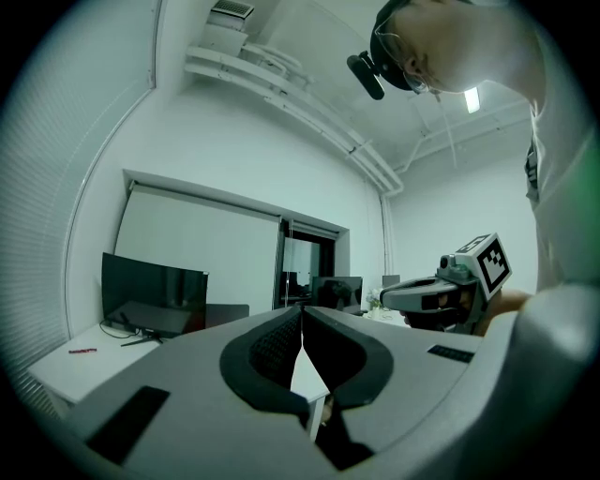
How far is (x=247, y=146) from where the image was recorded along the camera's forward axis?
1.151m

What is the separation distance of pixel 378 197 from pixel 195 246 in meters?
3.088

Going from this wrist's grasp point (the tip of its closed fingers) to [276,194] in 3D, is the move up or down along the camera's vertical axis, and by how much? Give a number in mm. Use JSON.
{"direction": "up", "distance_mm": 473}

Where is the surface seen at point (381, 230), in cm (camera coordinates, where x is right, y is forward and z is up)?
(152.9, 243.8, 19.0)

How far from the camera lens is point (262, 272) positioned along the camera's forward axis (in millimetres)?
1237

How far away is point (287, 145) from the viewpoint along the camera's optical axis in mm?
1439

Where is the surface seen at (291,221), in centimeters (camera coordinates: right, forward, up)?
(-8.9, 152.2, 20.2)

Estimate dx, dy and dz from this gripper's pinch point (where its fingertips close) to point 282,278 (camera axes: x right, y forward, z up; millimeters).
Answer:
(-188, 1386, -365)

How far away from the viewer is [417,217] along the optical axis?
7.470ft

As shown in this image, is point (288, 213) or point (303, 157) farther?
point (303, 157)

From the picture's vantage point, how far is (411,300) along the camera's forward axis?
0.476 feet

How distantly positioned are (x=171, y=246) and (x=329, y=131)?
2024 mm

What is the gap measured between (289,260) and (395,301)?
144.6 centimetres

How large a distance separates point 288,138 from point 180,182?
1.263 metres

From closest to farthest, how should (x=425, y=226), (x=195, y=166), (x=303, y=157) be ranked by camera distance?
1. (x=195, y=166)
2. (x=303, y=157)
3. (x=425, y=226)

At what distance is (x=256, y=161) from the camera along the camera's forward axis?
118.7 centimetres

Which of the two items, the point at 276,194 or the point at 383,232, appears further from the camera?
the point at 383,232

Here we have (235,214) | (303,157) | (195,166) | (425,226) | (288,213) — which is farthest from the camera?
(425,226)

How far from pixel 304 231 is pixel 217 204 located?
37.39 inches

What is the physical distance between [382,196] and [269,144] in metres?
2.461

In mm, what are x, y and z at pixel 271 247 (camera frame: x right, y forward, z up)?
(-262, 1318, -63)

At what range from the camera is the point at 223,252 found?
106.9 centimetres

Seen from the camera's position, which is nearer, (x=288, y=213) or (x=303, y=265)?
(x=288, y=213)

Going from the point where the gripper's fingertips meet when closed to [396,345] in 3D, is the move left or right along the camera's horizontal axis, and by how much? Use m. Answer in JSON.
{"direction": "right", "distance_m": 0.032}

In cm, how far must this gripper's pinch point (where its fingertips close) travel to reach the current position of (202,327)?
85.3

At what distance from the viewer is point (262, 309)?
1180 mm

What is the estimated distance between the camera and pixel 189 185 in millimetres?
866
